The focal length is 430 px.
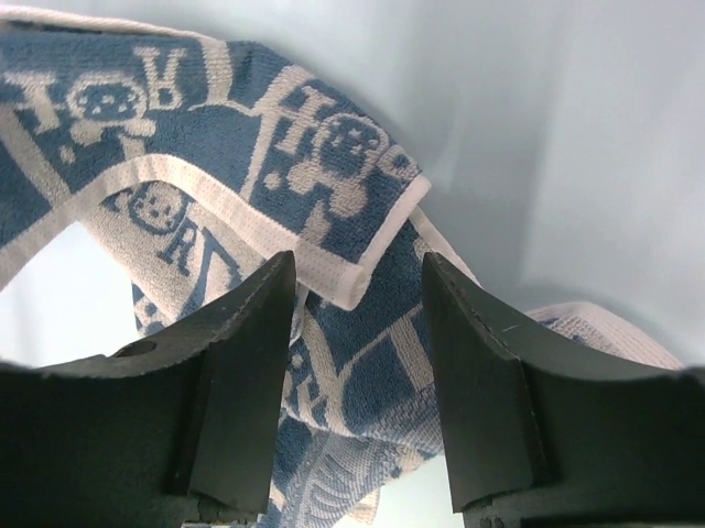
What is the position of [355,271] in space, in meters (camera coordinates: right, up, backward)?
(-0.002, -0.011, -0.164)

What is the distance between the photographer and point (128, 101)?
0.175m

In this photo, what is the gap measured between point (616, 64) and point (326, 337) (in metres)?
0.154

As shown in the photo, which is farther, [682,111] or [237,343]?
[682,111]

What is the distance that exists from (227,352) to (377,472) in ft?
0.417

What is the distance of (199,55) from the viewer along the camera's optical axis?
178mm

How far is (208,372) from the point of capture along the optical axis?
73 mm

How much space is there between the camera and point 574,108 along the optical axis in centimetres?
15.8

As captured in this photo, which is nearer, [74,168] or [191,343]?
[191,343]

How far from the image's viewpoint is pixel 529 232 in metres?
0.168

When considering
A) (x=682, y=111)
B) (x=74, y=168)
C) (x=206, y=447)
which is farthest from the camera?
(x=74, y=168)

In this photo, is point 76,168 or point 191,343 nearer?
point 191,343

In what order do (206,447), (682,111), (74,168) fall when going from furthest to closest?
(74,168) → (682,111) → (206,447)

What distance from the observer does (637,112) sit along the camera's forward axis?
5.92 inches

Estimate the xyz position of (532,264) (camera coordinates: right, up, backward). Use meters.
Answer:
(0.068, -0.010, -0.168)

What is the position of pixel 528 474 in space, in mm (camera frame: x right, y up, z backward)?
(26, -36, -63)

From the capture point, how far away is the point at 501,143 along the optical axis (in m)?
0.169

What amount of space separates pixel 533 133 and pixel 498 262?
51 mm

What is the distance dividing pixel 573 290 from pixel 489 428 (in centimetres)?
10.4

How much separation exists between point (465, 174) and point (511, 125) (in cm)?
2.5

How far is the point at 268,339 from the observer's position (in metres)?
0.111

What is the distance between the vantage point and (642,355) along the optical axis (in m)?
0.143

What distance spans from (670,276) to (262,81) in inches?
6.89
